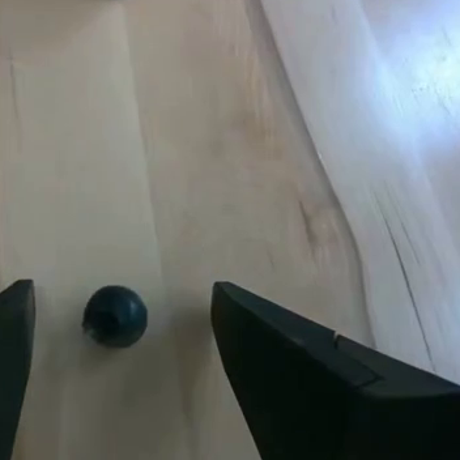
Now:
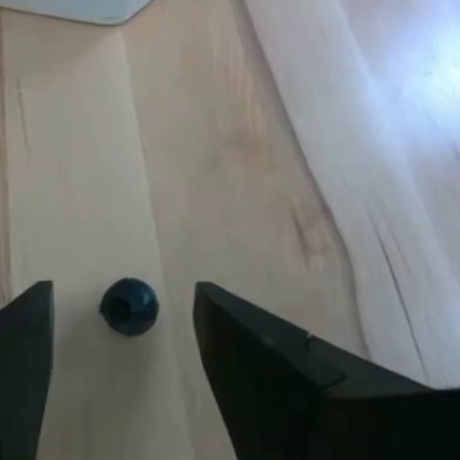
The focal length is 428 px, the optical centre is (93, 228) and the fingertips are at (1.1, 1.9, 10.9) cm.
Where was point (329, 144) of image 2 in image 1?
[338, 129]
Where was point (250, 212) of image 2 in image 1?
[254, 200]
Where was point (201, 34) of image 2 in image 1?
[206, 10]
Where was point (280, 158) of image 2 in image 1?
[286, 143]
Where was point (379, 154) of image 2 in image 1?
[390, 145]
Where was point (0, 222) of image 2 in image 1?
out of view
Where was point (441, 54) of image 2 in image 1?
[453, 37]
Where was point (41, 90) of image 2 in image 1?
[35, 64]
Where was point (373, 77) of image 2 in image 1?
[384, 59]
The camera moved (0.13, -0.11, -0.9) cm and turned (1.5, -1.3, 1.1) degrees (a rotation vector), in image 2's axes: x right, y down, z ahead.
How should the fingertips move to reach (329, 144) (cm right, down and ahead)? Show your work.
Match in image 1: (338, 129)
Lens distortion: small
With the camera's turn undone = (338, 129) rotated by (-1.5, 1.3, -1.1) degrees = (348, 135)
Shift in x = 348 - 329 = 19 px
Pixels from centre = 348 - 93 = 255 px
Depth = (focal length * move right - pixels from centre * move ahead) / shift = (428 * 0.13 - 255 * (-0.9)) / 19 = (55.64 - (-229.5)) / 19 = 285.14 / 19 = 15.0 cm
Right of the camera = (x - centre x) * depth / focal length = (329 - 93) * 15.0 / 428 = 8.3 cm
Down from the camera = (y - centre y) * depth / focal length = (144 - 228) * 15.0 / 428 = -2.9 cm
Offset = (right, down, depth) - fingertips = (8.3, -2.9, 15.0) - (1.1, 1.9, 10.9) = (7.2, -4.8, 4.1) cm
Would the fingertips close on that exact spot? no
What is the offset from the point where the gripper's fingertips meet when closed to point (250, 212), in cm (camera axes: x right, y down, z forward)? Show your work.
Match in image 1: (254, 200)
Lens distortion: small, but the shift is too small to rely on once the turn is undone
Depth by eye: about 13.5 cm
Right of the camera = (x - centre x) * depth / focal length = (250 - 93) * 13.5 / 428 = 5.0 cm
Down from the camera = (y - centre y) * depth / focal length = (212 - 228) * 13.5 / 428 = -0.5 cm
Offset = (right, down, depth) - fingertips = (5.0, -0.5, 13.5) - (1.1, 1.9, 10.9) = (3.9, -2.4, 2.6) cm
Would the fingertips close on that exact spot? no
